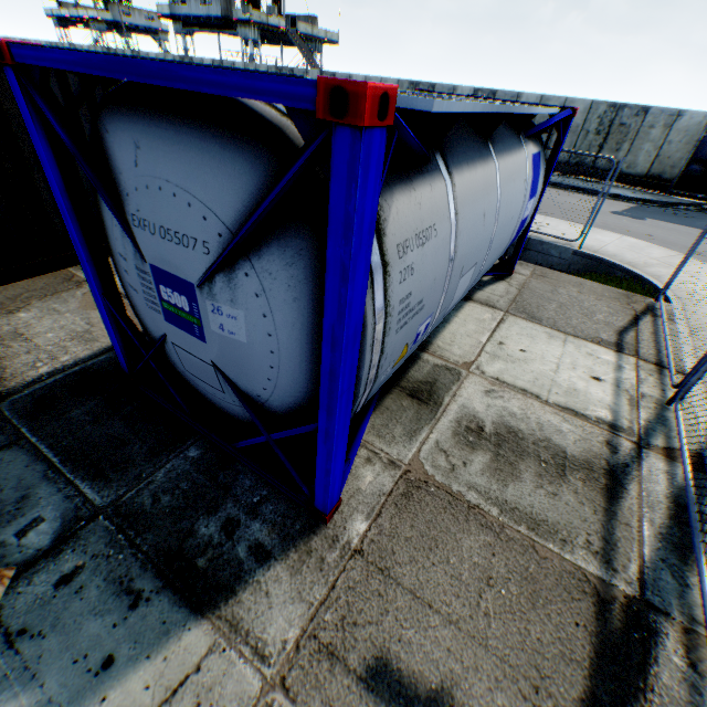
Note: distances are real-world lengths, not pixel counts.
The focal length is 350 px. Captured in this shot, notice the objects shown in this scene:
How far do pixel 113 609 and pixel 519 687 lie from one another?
277 cm

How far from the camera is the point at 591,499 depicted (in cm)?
347

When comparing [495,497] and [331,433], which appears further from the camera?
[495,497]

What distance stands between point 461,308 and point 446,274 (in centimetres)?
325

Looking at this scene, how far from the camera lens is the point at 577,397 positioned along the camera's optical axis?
468 centimetres

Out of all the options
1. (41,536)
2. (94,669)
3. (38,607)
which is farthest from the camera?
(41,536)

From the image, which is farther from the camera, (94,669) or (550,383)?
(550,383)

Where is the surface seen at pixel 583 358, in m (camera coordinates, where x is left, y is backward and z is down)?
(-3.53, -5.42, 0.08)

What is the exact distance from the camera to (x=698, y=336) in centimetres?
632

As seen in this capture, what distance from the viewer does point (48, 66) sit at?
216 cm

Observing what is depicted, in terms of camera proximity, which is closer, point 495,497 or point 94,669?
point 94,669

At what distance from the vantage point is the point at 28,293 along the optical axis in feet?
17.8

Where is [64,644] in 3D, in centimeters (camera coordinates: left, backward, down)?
(185, -227, 187)

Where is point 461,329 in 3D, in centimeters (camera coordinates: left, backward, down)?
(-175, -575, -39)

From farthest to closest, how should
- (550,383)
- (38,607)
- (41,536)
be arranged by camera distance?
(550,383)
(41,536)
(38,607)

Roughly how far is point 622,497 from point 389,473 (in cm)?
234

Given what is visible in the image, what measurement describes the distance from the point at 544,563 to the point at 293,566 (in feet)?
6.78

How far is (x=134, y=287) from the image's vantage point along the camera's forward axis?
300cm

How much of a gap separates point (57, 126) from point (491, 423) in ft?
15.4

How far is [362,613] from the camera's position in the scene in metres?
2.55

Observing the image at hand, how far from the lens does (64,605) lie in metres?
2.42

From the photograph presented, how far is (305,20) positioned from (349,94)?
5046 centimetres

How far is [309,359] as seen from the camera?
7.72ft
